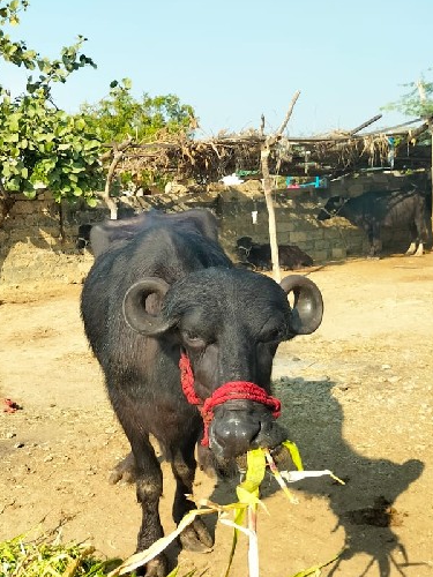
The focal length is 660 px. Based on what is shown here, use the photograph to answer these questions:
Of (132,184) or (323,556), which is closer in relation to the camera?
(323,556)

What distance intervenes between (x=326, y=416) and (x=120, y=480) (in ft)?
6.99

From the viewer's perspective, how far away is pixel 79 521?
4.16 m

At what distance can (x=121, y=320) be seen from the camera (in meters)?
3.84

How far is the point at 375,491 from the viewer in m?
4.53

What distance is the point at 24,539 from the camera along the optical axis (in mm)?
3856

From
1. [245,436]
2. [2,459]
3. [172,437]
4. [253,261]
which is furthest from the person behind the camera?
[253,261]

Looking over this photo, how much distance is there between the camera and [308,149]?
16810 mm

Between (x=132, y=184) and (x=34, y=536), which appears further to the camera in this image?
(x=132, y=184)

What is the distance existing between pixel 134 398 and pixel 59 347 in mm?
5789

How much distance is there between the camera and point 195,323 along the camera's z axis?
283 cm

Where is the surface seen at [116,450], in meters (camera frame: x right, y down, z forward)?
(-0.82, 1.33, 5.36)

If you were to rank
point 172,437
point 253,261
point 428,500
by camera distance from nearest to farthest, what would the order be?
1. point 172,437
2. point 428,500
3. point 253,261

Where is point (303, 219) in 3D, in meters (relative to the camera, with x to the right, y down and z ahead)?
(2.50, -2.00, 19.42)

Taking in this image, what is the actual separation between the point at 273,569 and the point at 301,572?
26.4 inches

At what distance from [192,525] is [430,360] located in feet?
15.5

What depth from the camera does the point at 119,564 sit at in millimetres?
3410

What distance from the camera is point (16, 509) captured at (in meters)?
4.35

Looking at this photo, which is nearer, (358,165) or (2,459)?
(2,459)

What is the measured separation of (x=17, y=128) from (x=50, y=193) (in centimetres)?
256

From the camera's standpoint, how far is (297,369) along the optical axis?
300 inches

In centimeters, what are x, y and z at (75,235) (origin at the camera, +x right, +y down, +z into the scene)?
(-343, -128, 1591)

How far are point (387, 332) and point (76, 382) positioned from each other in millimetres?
4444
